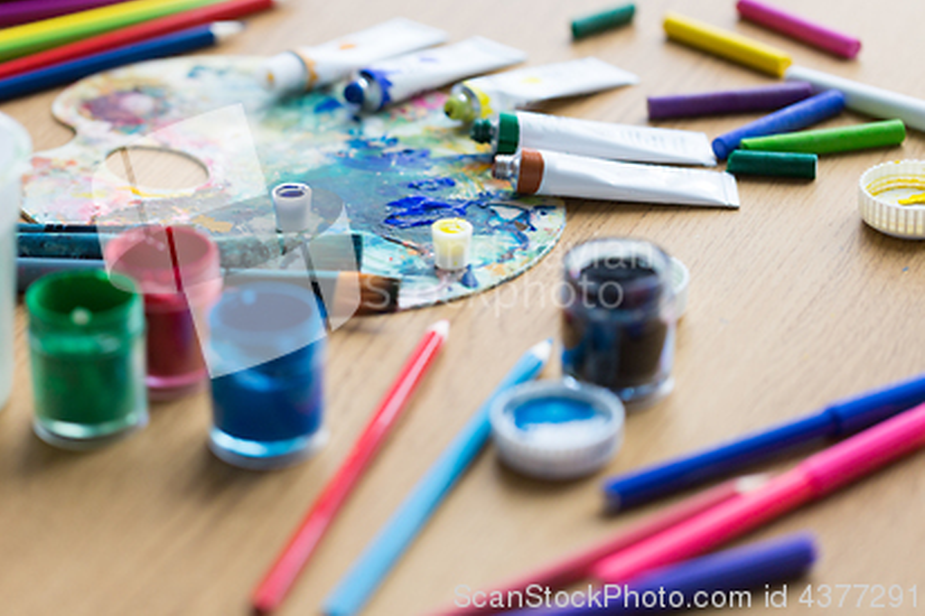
Prompt: At what distance from the camera does the blue colored pencil at (97, 63) appear?
Response: 74.1 centimetres

Prompt: Before I do anything, I need to know how wide the pink colored pencil at (346, 476) is.
Response: 0.6 centimetres

Prompt: I need the actual distance from the blue marker at (702, 581) to the blue colored pencil at (97, 63), not the on-screen one.
Response: 36.4 centimetres

